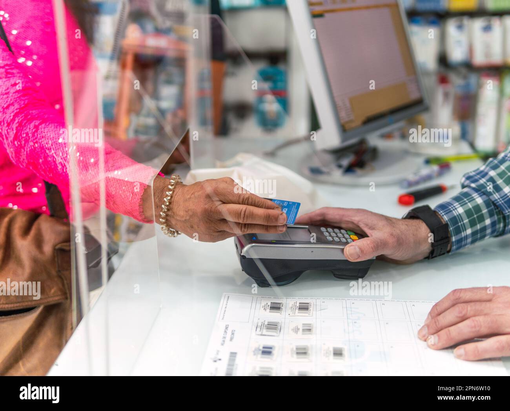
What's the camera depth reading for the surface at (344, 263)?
About 96.2 cm.

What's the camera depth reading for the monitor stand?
About 133.5 cm.

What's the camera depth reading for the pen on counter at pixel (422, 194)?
About 120.8 cm.

